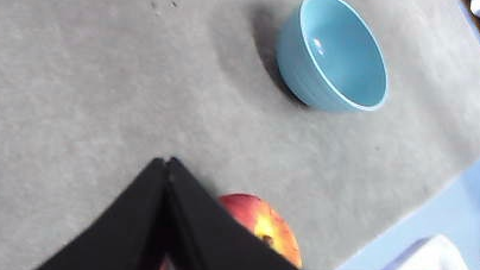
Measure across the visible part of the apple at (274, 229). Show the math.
True span: about 5.6 cm
Endpoints: (230, 194), (299, 249)
Apparent span = sqrt((299 - 230)^2 + (249 - 194)^2) = 88 px
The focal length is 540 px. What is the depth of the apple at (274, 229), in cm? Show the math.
Depth = focal length * true span / apparent span = 540 * 5.6 / 88 = 34.4 cm
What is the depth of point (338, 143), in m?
0.523
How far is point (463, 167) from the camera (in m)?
0.653
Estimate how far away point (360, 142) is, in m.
0.547
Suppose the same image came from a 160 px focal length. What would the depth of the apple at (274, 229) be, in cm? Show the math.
Depth = focal length * true span / apparent span = 160 * 5.6 / 88 = 10.2 cm
